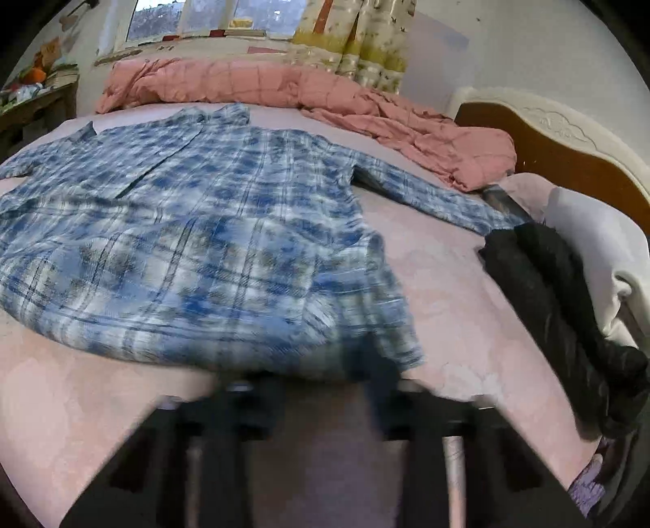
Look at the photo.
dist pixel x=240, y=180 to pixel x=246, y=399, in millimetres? 249 millimetres
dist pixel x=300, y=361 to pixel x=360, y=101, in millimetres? 842 millimetres
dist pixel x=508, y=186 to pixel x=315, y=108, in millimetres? 674 millimetres
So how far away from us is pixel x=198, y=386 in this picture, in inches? 3.7 inches
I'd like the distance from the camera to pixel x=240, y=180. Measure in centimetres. 25.9 centimetres
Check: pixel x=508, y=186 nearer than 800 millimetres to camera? yes
